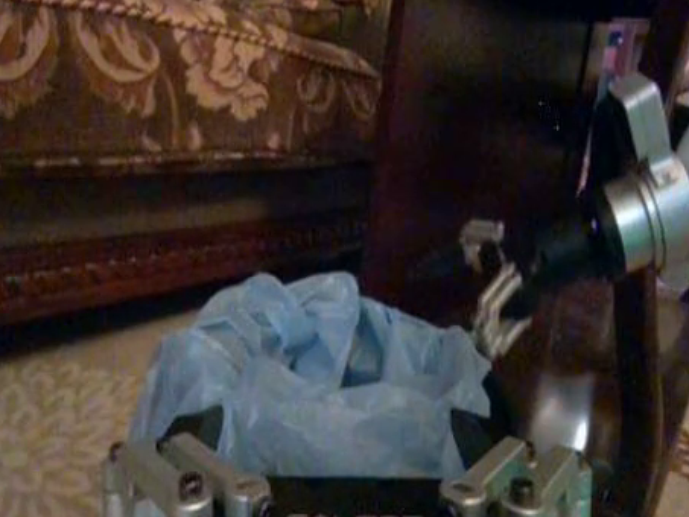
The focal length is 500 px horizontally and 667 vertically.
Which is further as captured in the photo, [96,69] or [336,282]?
[96,69]

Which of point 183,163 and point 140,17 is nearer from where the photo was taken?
point 140,17

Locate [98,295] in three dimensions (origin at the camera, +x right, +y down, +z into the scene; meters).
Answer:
(-0.416, 0.047, 0.810)

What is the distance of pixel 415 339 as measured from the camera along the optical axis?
38.9 centimetres

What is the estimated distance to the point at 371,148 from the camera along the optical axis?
1.24m

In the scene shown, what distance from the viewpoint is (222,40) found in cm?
85.6

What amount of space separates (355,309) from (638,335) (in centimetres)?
35.5

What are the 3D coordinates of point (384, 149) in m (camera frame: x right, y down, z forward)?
(0.060, -0.127, 0.780)

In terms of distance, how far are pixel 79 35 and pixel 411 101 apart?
0.49 meters

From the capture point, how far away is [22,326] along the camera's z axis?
2.861 feet

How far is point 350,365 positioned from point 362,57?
105.4 cm

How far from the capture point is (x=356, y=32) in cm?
134.5

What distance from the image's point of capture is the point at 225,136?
2.826ft

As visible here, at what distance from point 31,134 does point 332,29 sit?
0.87m

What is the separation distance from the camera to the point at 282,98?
3.187ft

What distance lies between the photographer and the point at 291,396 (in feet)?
0.80

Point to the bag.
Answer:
(315, 374)

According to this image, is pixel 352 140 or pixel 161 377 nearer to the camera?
pixel 161 377
